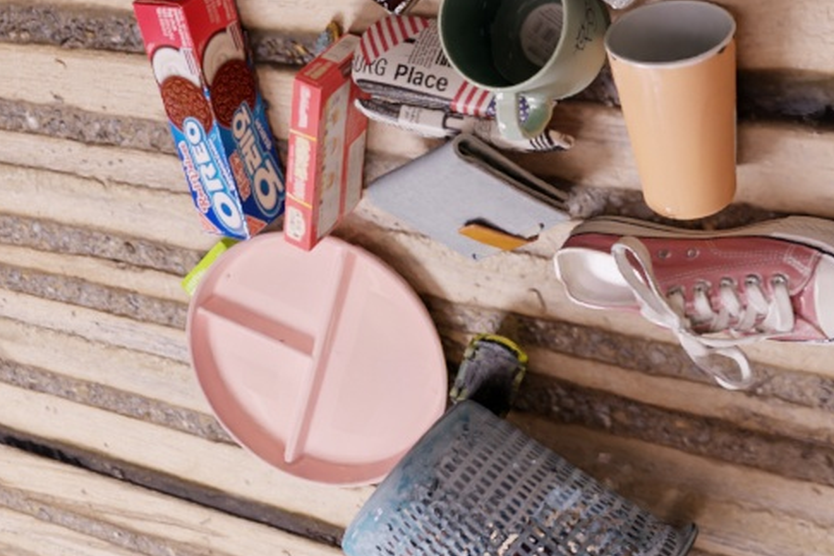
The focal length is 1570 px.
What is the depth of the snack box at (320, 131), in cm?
115.8
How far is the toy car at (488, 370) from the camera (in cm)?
120.8
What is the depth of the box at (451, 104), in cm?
108.2
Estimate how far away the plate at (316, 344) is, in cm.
128.3
